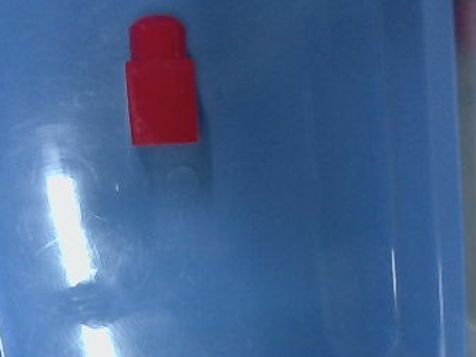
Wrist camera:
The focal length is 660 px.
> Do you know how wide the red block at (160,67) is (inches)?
Approx. 1.2 in.
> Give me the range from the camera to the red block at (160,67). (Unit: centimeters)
Approx. 29.4 cm.
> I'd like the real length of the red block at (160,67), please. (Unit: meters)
Approx. 0.059 m.
